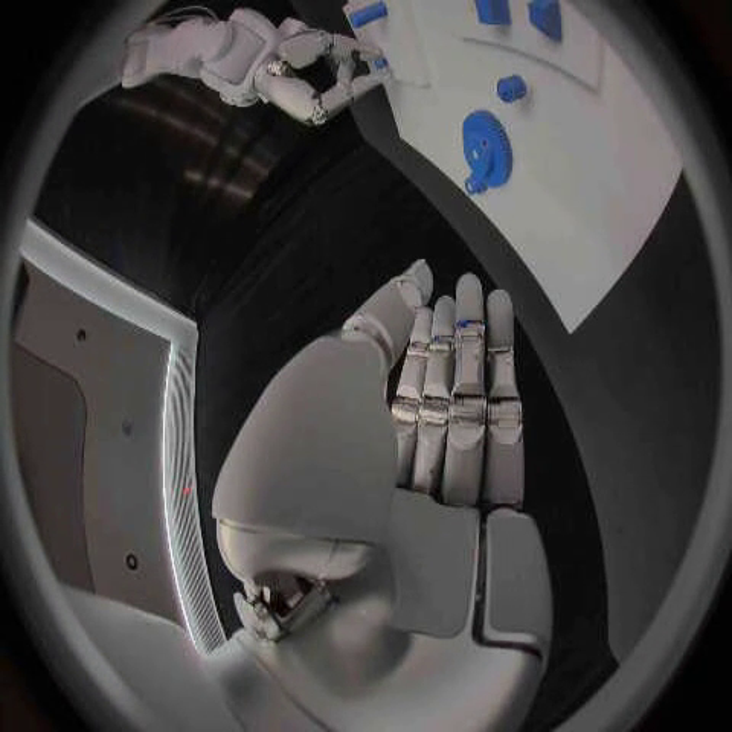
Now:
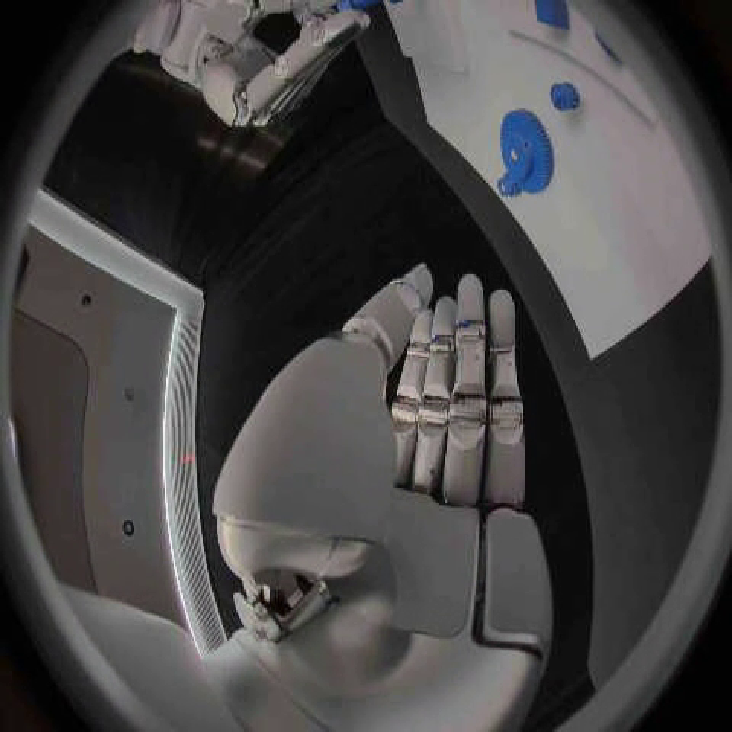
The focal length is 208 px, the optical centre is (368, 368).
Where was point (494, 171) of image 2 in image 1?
[461, 173]
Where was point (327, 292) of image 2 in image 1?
[317, 312]
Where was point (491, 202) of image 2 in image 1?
[463, 203]
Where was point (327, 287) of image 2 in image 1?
[316, 308]
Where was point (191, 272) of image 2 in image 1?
[183, 304]
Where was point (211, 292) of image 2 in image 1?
[204, 322]
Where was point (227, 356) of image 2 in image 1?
[223, 384]
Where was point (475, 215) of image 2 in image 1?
[450, 220]
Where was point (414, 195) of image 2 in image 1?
[395, 210]
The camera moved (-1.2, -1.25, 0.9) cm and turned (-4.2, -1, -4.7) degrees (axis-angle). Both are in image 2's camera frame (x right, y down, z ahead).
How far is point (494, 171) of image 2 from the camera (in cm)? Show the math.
Same point in image 1: (461, 173)
Lens distortion: too large to triangulate
Estimated depth ≈ 17.5 cm
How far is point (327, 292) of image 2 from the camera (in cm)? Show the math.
Same point in image 1: (317, 312)
Lens distortion: too large to triangulate
Estimated depth ≈ 80.0 cm
